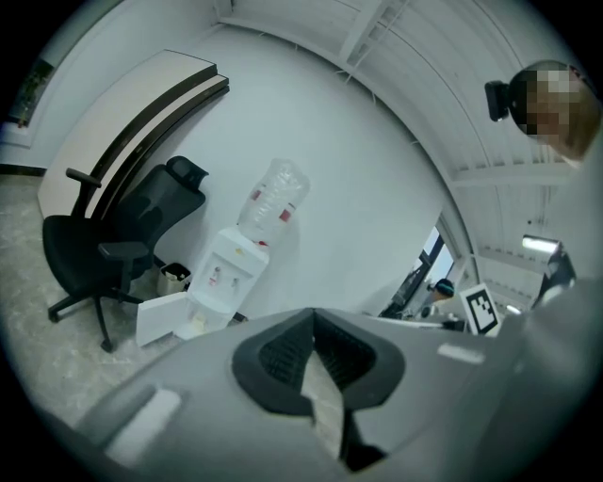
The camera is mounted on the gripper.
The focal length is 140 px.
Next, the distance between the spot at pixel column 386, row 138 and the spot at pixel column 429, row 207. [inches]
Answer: It comes to 40.3 inches.
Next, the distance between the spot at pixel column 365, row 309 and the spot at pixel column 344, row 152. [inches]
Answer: It comes to 64.2 inches.
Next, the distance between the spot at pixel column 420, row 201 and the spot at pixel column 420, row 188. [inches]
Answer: It comes to 6.4 inches.
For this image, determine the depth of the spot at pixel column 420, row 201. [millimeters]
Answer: 1428 millimeters.
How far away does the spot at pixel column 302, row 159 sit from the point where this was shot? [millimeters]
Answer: 1083 millimeters, roughly.
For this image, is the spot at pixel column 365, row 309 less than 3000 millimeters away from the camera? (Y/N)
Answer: Y.
